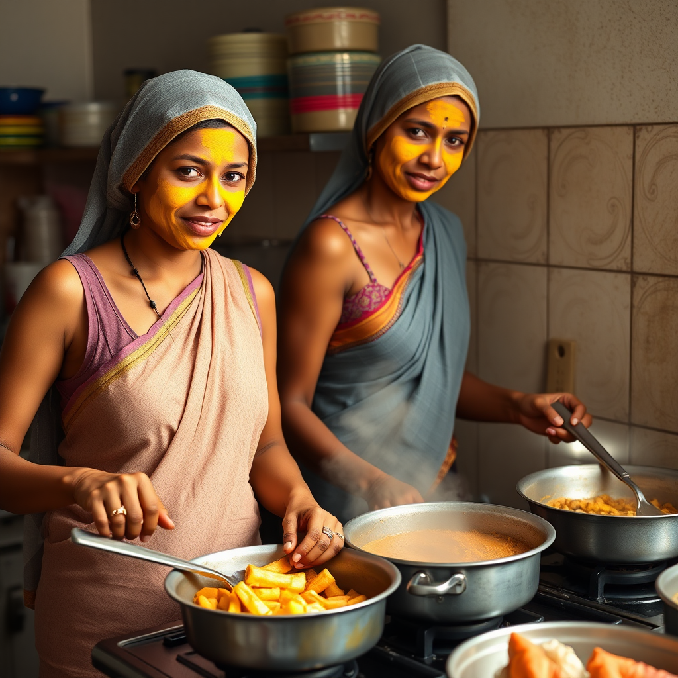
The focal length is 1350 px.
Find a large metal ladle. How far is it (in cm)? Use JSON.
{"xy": [149, 556], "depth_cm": 166.1}
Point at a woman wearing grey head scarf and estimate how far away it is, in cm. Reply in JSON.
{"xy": [390, 302], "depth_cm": 232.8}
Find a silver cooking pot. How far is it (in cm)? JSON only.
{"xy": [287, 629], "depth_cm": 156.5}
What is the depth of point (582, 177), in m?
2.398
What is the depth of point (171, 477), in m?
1.922
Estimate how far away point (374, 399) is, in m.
2.344
